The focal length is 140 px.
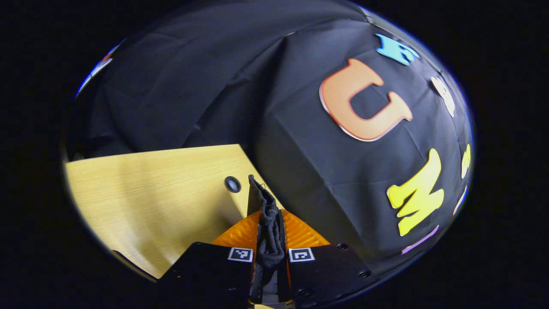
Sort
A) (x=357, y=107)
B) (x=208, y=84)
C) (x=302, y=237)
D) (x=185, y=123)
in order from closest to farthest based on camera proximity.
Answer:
1. (x=302, y=237)
2. (x=357, y=107)
3. (x=208, y=84)
4. (x=185, y=123)

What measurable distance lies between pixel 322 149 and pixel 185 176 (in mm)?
374

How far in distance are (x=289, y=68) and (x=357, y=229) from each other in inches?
27.88

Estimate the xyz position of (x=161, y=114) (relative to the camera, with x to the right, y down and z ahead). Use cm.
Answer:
(-51.5, -22.9, 44.3)

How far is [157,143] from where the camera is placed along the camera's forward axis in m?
0.53

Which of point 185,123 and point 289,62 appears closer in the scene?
point 289,62

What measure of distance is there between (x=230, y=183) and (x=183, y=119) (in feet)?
1.45

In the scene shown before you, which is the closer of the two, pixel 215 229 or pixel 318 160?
pixel 215 229

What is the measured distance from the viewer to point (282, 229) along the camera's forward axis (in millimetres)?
97

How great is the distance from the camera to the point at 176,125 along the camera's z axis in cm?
51.8

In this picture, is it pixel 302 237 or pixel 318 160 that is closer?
pixel 302 237

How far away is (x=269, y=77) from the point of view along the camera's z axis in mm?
422

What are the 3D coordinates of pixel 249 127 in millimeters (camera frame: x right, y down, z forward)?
(-92, -133, 500)

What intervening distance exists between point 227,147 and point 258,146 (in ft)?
0.36

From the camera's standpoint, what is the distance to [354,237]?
379 millimetres

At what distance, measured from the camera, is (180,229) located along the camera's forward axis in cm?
17.2

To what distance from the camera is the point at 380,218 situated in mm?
329

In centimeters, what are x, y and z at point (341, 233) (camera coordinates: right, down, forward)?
(25.7, 32.2, 39.9)

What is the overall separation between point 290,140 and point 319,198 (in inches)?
9.22

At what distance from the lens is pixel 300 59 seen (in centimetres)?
36.3

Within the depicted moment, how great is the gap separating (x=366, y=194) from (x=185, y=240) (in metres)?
0.49

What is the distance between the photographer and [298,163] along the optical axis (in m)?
0.42

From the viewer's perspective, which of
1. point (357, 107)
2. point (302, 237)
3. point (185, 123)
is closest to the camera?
point (302, 237)
